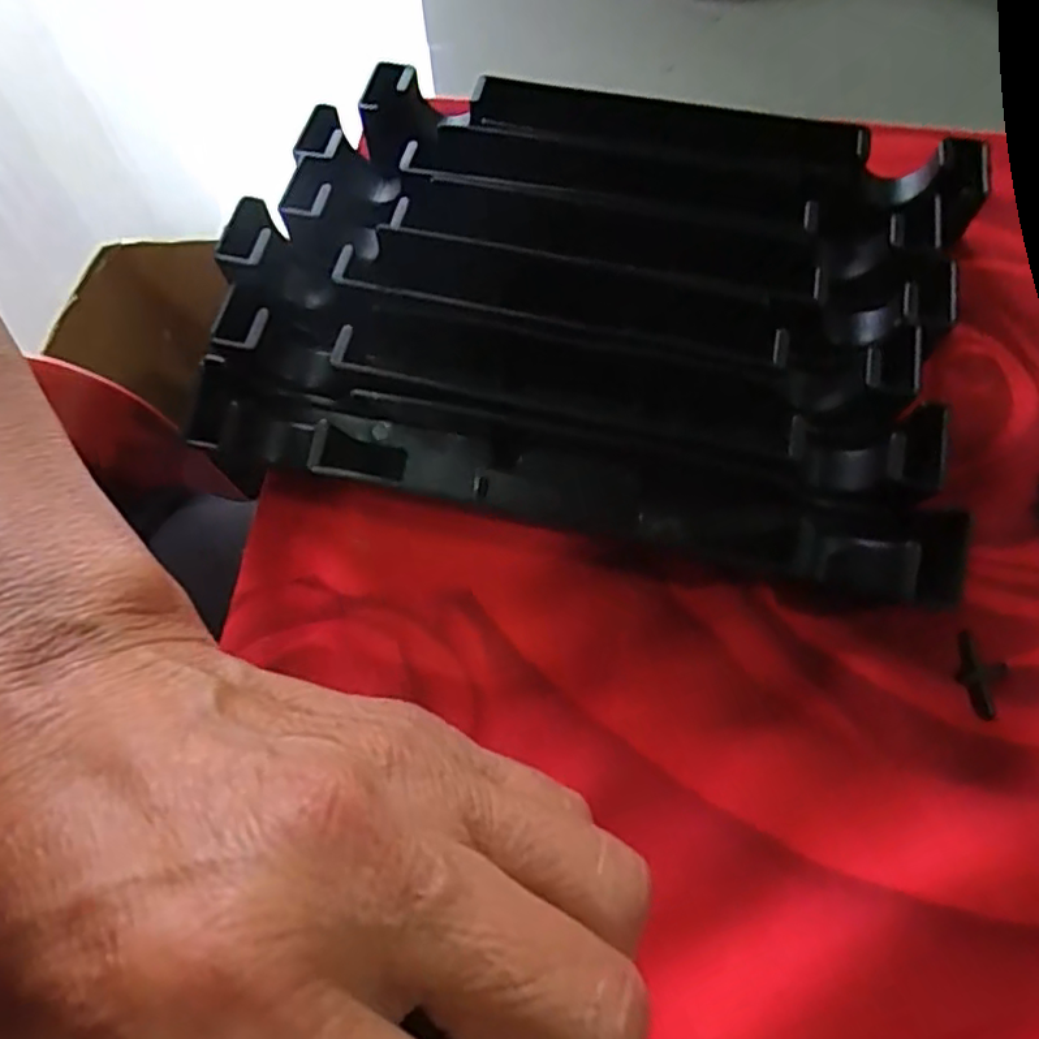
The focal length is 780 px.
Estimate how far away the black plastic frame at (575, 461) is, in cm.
21.0
